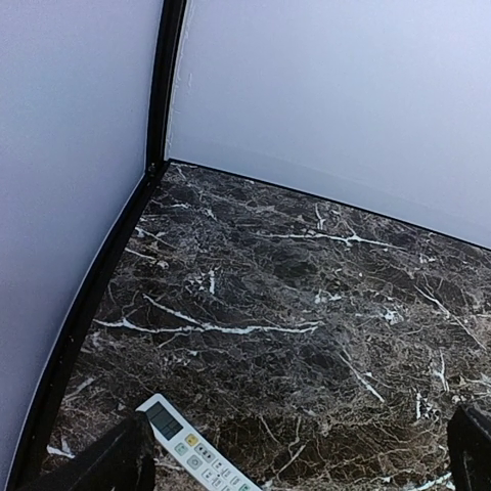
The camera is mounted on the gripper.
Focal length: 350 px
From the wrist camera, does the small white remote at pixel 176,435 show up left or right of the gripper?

left

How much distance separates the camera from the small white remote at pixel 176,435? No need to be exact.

~29 cm

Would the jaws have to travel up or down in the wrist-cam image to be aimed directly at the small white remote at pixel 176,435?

down

